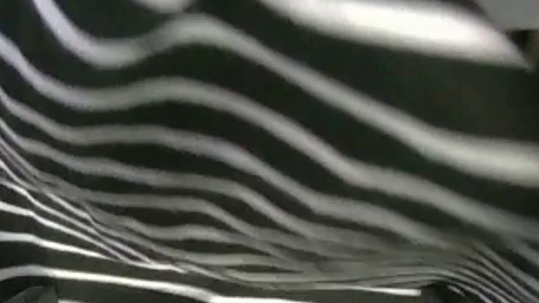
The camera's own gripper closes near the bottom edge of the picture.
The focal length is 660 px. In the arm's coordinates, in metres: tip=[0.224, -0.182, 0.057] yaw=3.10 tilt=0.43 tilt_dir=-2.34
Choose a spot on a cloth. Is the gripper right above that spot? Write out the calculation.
Cloth: at (110, 115)
Where the gripper would land: (185, 192)
Gap right in the picture ~ -0.023 m
Gap up in the picture ~ 0.052 m
Picture right, in the arm's axes = (cos(yaw), sin(yaw)) = (cos(3.10), sin(3.10)) = (-0.999, 0.042)
Picture up, in the arm's axes = (-sin(yaw), cos(yaw)) = (-0.042, -0.999)
Move = gap right * picture right + gap up * picture up = -0.023 * (-0.999, 0.042) + 0.052 * (-0.042, -0.999) = (0.021, -0.053) m
Goal = tip + move = (0.224, -0.182) + (0.021, -0.053) = (0.245, -0.235) m
Distance to move = sqrt(0.021**2 + (-0.053)**2) = 0.057 m
Lined up (within 0.02 m)? 0.057 >= 0.02, so no
